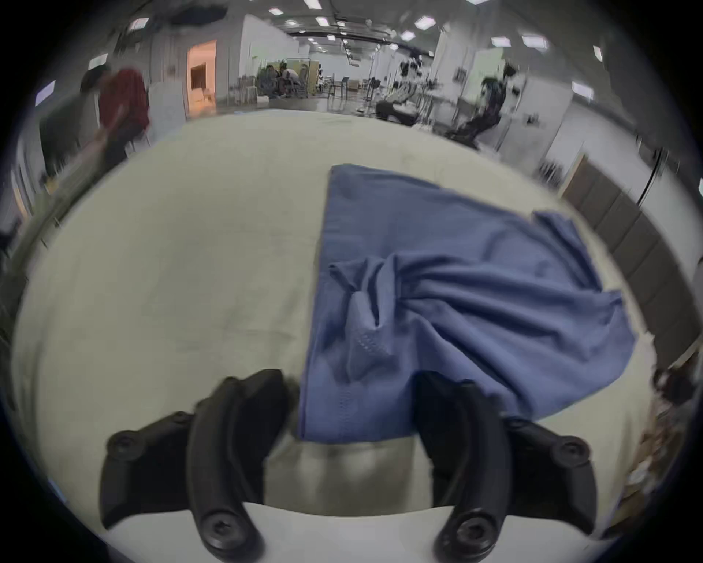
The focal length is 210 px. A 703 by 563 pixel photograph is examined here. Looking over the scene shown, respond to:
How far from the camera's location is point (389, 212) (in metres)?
0.209

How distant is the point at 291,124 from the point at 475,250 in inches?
17.34

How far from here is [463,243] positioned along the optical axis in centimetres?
20.4

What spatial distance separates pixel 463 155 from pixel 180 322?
0.655 meters

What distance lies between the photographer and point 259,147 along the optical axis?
252 mm

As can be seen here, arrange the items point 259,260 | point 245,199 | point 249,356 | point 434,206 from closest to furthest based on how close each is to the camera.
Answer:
1. point 249,356
2. point 259,260
3. point 245,199
4. point 434,206

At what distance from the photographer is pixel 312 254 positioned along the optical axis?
0.144 metres

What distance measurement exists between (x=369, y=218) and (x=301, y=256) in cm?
8.8

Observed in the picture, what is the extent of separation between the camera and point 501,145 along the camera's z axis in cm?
222.8

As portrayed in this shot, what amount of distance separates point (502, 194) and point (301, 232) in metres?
0.406

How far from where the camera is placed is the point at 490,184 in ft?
1.109

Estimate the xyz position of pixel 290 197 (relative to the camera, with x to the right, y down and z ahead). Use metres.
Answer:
(-0.057, -0.080, 0.178)

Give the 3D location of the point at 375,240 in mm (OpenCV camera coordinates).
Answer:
(21, -38, 183)

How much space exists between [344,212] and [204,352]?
0.160 m

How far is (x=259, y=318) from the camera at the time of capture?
109 millimetres

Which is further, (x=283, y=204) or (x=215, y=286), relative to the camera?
(x=283, y=204)

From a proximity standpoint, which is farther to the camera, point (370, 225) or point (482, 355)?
point (370, 225)

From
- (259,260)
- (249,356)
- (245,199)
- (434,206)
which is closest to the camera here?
(249,356)

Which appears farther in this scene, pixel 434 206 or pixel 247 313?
pixel 434 206

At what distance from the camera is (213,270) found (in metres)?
0.119

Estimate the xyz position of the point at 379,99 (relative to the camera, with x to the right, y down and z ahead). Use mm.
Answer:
(469, -3144, 2646)

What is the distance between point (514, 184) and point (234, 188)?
661mm

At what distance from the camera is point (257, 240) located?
5.48 inches
